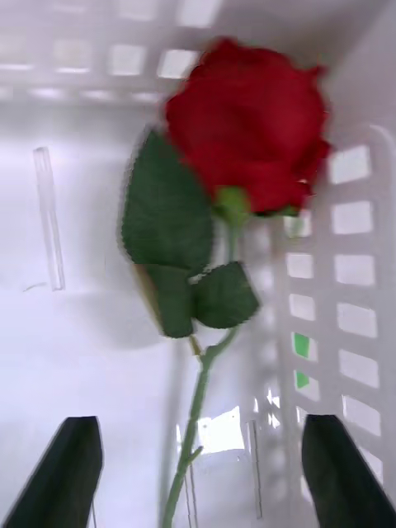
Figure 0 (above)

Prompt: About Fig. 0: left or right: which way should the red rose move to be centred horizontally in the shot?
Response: Left

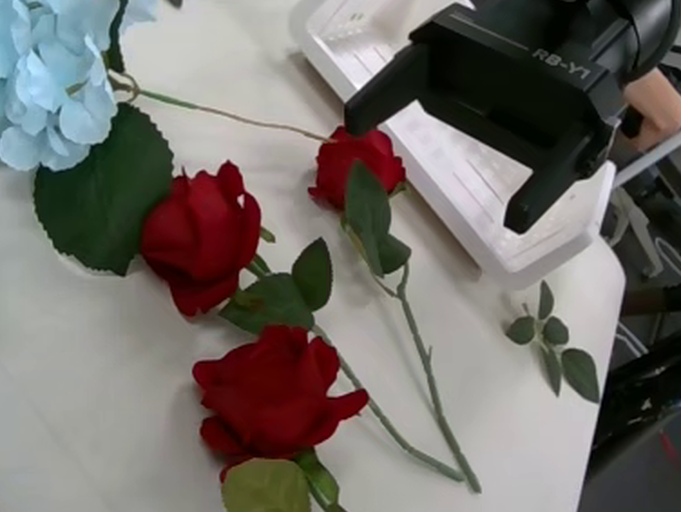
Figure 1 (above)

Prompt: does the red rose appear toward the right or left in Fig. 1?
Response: Left

